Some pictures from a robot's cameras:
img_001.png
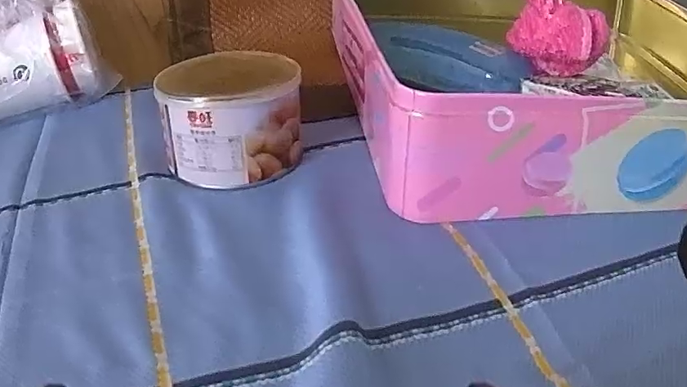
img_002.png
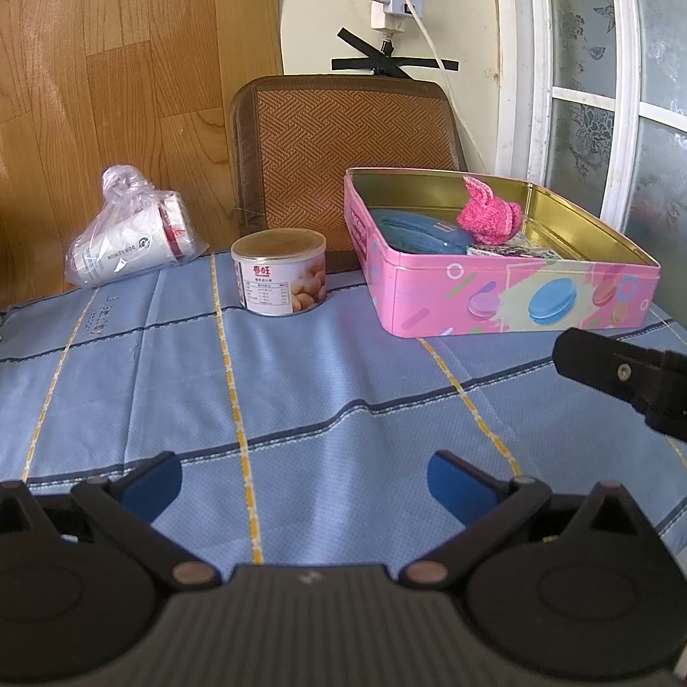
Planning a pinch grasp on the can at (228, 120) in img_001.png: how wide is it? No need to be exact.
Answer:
To fit around the can at (228, 120) in img_001.png, the fingers should spread 8 cm.
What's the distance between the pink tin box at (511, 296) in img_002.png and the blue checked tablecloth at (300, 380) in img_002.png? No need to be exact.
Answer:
From the pink tin box at (511, 296) in img_002.png to the blue checked tablecloth at (300, 380) in img_002.png it is 17 cm.
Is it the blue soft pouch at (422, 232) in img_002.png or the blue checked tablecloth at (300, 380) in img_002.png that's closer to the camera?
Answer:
Out of the blue soft pouch at (422, 232) in img_002.png and the blue checked tablecloth at (300, 380) in img_002.png, closest to the camera is the blue checked tablecloth.
